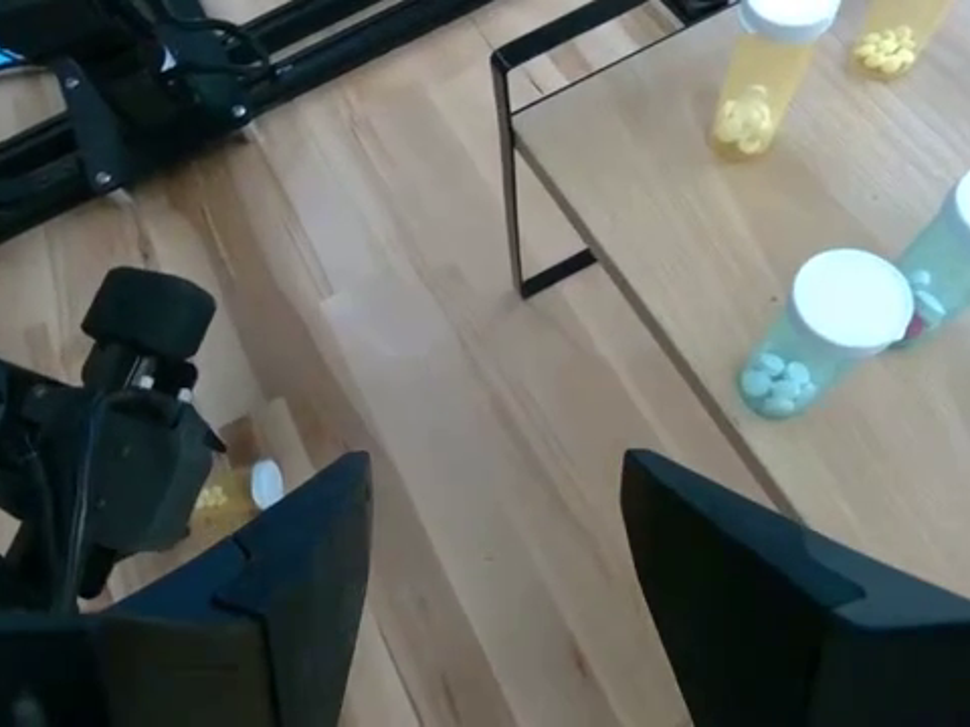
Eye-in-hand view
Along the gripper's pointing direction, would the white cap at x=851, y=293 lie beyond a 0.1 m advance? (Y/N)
N

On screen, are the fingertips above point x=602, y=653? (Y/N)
Y

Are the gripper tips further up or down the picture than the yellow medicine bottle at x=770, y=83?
down

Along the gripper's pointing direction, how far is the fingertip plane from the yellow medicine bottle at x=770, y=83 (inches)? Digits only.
5.3

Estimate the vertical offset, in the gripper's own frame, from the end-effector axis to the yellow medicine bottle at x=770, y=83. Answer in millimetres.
up: 67

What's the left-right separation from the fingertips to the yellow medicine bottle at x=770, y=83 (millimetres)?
right: 95

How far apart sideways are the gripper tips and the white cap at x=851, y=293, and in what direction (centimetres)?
right: 8.5

